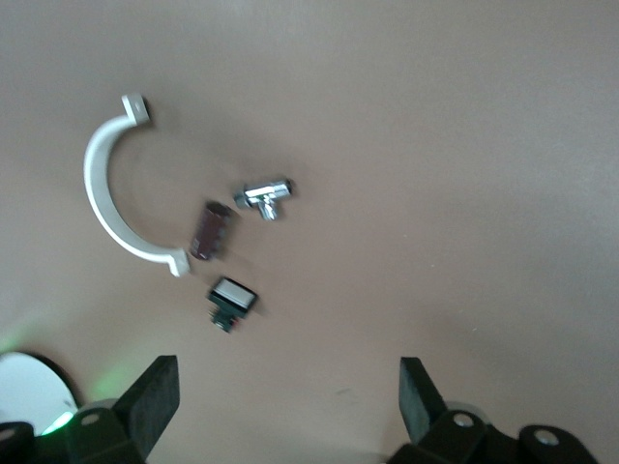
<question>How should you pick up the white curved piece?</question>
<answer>Close your fingers across the narrow width of its arc and lift gently so it doesn't twist.</answer>
<question>Range to the silver fitting at <264, 196>? (Unit: inches)</question>
<answer>14.9</answer>
<question>Need depth of pixel <302, 433> from the camera. (Unit: inches)</question>
<answer>19.7</answer>
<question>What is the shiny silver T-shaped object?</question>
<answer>It looks like a metal tee pipe fitting.</answer>
<question>Can you see whether pixel <162, 389> or the white-capped button at <232, 302> is farther from the camera?</question>
<answer>white-capped button at <232, 302></answer>
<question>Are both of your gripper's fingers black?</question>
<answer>Yes, both of the fingers in view are black.</answer>
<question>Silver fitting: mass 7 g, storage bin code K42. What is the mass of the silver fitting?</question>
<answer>The silver fitting has a mass of 7 g.</answer>
<question>Length of the straight line joining the silver fitting at <264, 196> and pixel <302, 433>? (Unit: inches)</question>
<answer>13.0</answer>
